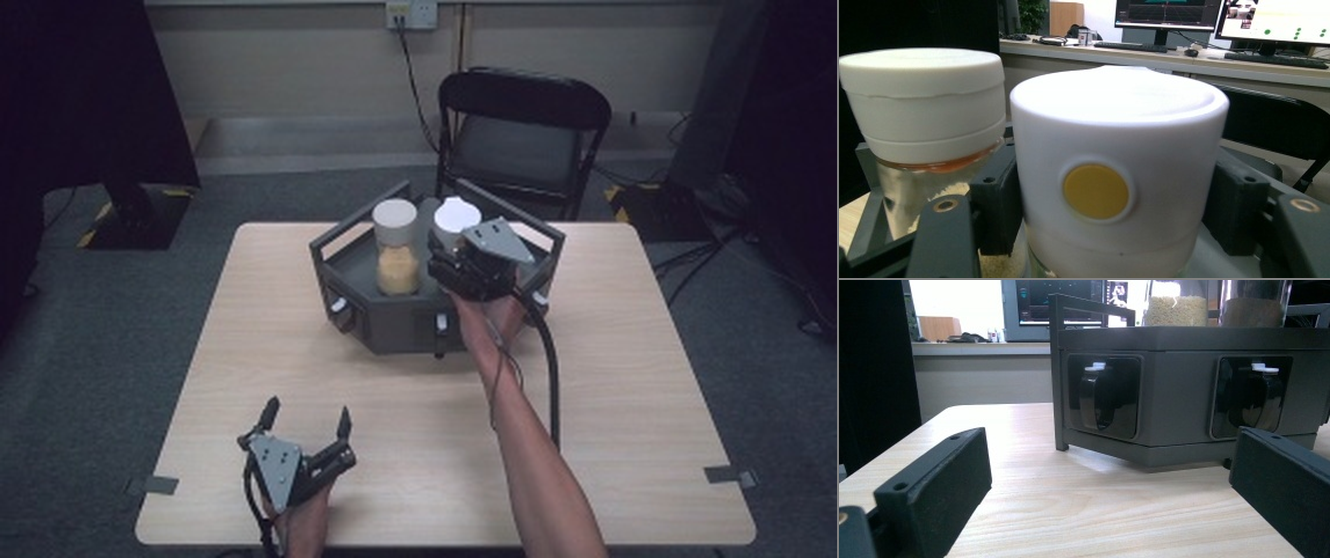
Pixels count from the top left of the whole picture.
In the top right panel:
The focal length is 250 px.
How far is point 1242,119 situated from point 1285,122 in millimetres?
97

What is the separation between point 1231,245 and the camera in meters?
0.07

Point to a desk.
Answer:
(1146, 64)

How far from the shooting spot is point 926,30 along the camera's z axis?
1302 millimetres

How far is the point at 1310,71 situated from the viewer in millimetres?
1157

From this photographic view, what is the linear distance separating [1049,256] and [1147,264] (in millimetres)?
29

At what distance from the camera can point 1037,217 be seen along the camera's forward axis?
2.92 inches

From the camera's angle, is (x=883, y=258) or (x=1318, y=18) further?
(x=1318, y=18)

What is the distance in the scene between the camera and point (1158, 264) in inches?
2.85

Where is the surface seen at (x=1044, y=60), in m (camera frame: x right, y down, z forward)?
(-0.243, -0.484, 1.559)

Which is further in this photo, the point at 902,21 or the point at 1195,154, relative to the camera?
the point at 902,21

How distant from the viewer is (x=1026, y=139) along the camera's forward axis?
0.07 metres

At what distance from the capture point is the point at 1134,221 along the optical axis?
6.4 centimetres

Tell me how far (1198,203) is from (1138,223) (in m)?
0.02

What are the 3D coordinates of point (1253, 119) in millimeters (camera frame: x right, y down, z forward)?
(468, -56, 694)

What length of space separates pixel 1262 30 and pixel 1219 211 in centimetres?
167.1

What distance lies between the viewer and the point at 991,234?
0.07 meters
